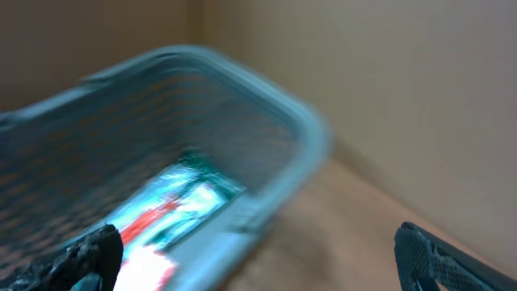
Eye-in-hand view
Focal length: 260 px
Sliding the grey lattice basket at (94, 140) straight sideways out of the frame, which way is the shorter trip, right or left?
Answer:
left
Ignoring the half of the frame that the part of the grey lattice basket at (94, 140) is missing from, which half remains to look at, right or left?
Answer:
left
